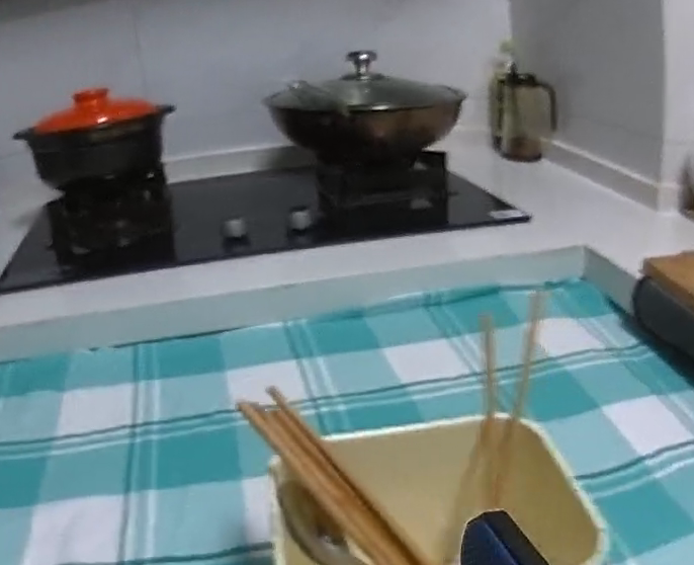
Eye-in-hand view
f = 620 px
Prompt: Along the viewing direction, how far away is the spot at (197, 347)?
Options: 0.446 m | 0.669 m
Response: 0.669 m

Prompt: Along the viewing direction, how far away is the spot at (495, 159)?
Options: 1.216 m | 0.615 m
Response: 1.216 m

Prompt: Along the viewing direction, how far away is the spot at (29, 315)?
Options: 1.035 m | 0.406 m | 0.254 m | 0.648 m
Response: 0.648 m

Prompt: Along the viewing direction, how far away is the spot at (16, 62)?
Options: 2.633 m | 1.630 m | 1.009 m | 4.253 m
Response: 1.009 m

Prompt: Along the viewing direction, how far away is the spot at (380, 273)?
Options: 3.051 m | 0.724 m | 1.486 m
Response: 0.724 m

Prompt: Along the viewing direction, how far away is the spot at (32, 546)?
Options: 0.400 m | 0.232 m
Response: 0.400 m

